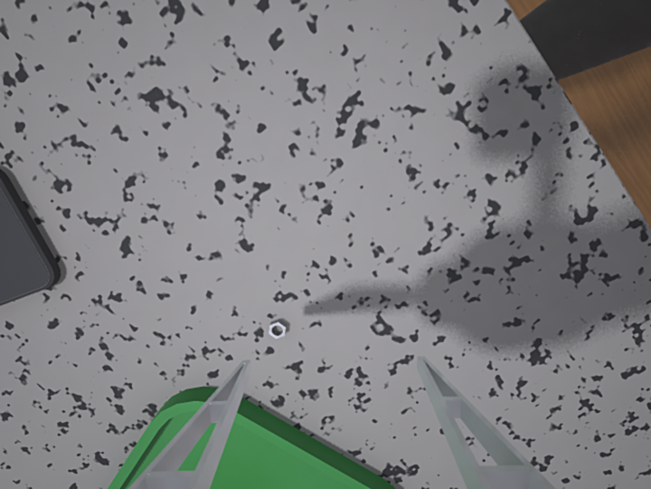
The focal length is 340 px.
how far sideways is the nut at (x=275, y=332) from the tool tip
=> 35 mm left.
How far sideways must you move the gripper to be aligned with point (x=422, y=271)?
=> 53 mm right.
What's the lateral misalignment of point (x=532, y=421) relative to the jaws?
=> 132 mm right.
how far is point (x=211, y=293) off the gripper centerline, left or right?
=> 73 mm left.
Tell me whether the hand should shift up or down, as the wrist camera sees it, to point at point (x=532, y=421).
=> Down.
I need the approach-axis distance from the fingertips to the nut at (x=275, y=332).
=> 51 mm.
